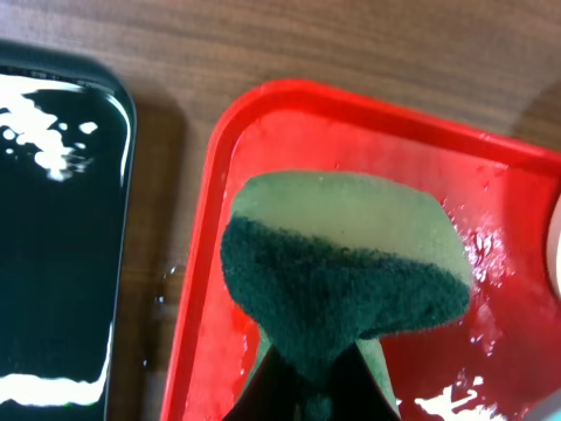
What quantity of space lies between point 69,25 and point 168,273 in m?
0.136

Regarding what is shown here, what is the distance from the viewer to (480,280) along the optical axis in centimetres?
26.0

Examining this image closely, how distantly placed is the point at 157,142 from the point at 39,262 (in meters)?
0.087

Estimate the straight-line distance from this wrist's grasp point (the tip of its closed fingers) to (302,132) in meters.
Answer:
0.150

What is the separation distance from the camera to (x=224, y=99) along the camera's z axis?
21.5cm

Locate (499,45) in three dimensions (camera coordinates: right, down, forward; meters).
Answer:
(0.146, -0.111, 0.239)

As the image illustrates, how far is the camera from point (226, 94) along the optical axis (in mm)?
214

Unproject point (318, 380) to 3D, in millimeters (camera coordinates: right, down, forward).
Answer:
(7, 32, 72)

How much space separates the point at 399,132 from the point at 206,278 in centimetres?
14.5

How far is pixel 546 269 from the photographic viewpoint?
0.270 metres

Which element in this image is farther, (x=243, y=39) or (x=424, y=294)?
(x=243, y=39)

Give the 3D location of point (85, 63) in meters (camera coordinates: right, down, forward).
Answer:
(-0.097, -0.074, 0.200)

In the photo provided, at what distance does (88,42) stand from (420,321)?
206 mm

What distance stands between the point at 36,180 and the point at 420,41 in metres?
0.230

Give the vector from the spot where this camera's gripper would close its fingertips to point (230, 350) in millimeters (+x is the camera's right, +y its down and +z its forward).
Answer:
(-38, 51, 140)

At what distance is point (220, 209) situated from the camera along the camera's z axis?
22.1 centimetres

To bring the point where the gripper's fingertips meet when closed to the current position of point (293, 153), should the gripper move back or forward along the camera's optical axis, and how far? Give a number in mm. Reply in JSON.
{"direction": "forward", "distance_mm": 128}

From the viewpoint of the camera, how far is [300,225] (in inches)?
2.81

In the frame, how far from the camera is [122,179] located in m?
0.209

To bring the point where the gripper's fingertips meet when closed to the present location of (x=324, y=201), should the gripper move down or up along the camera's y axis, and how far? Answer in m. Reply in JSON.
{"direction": "up", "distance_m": 0.036}

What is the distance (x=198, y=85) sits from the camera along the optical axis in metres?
0.211

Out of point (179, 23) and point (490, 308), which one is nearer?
point (179, 23)

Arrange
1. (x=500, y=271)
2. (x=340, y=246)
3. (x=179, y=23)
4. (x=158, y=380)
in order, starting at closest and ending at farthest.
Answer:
(x=340, y=246)
(x=179, y=23)
(x=158, y=380)
(x=500, y=271)

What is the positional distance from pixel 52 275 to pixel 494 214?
0.277 m

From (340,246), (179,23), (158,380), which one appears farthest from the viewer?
(158,380)

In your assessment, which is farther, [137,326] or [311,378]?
[137,326]

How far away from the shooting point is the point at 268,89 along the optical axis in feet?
0.658
